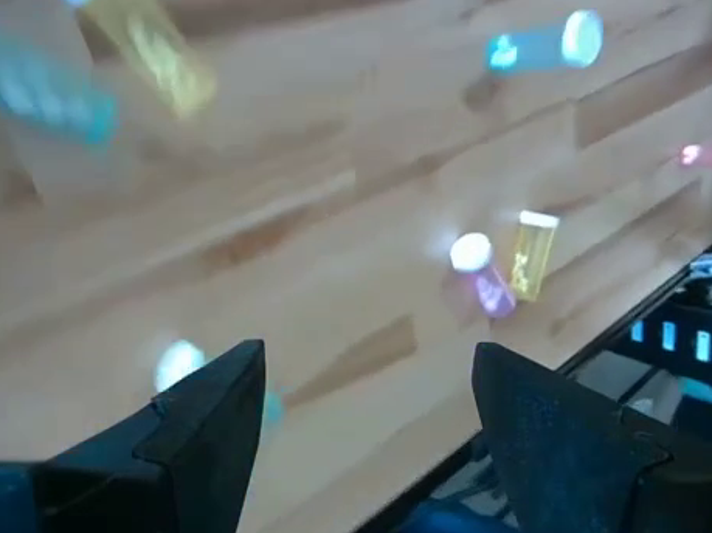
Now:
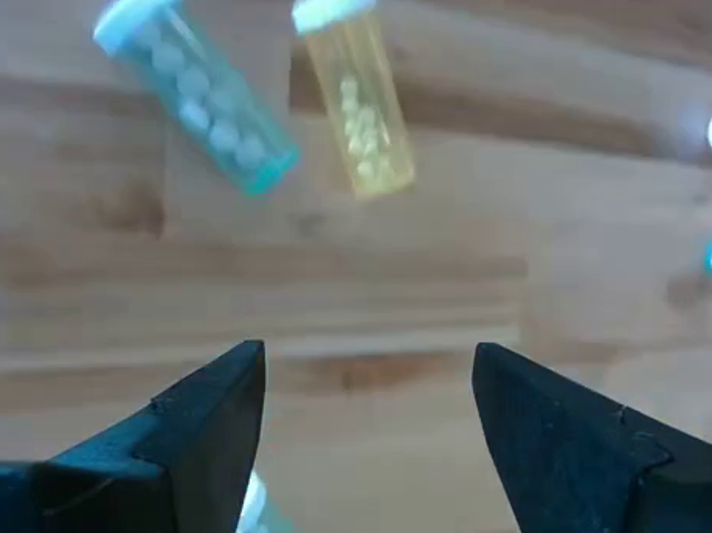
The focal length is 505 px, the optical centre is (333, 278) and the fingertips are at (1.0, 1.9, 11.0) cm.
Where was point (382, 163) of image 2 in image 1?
[189, 83]
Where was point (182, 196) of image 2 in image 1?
[41, 165]
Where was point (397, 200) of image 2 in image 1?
[213, 107]
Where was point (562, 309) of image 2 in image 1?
[382, 144]
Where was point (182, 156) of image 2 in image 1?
[27, 134]
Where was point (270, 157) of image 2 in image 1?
[97, 110]
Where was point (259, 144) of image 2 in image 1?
[84, 103]
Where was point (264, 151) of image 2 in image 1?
[90, 107]
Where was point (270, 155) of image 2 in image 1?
[96, 108]
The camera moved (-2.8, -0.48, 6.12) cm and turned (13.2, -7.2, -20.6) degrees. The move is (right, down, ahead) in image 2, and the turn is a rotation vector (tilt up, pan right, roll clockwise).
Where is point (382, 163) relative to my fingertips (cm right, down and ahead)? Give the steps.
Same point in image 1: (189, 83)
Lens distortion: small
With the camera's turn undone = (189, 83) rotated by (-13.2, 7.2, 20.6) degrees = (313, 185)
Disparity in x = 313 - 382 = -69 px
Pixels from centre = 313 - 333 = -20 px
Depth = (focal length · move right - pixels from centre · move ahead) / disparity = (505 · (-2.8) - (-20) · 6.12) / (-69) = (-1414 - (-122.4)) / (-69) = -1291.6 / (-69) = 18.7 cm
Right of the camera = (x - centre x) · depth / focal length = (382 - 333) · 18.7 / 505 = 1.8 cm
Down from the camera = (y - centre y) · depth / focal length = (163 - 278) · 18.7 / 505 = -4.3 cm
From the fingertips = (right, down, depth) - fingertips = (1.8, -4.3, 18.7) - (1.0, 1.9, 11.0) = (0.8, -6.2, 7.7) cm
Is that point where the fingertips would close? no
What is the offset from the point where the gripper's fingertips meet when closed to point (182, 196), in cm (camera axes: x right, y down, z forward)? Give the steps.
Same point in image 1: (41, 165)
Lens distortion: small, but the shift is too small to rely on once the turn is undone
Depth by eye ≈ 16.2 cm
Right of the camera = (x - centre x) · depth / focal length = (182 - 333) · 16.2 / 505 = -4.8 cm
Down from the camera = (y - centre y) · depth / focal length = (196 - 278) · 16.2 / 505 = -2.6 cm
From the fingertips = (right, down, depth) - fingertips = (-4.8, -2.6, 16.2) - (1.0, 1.9, 11.0) = (-5.8, -4.5, 5.2) cm
Is that point where the fingertips would close? no
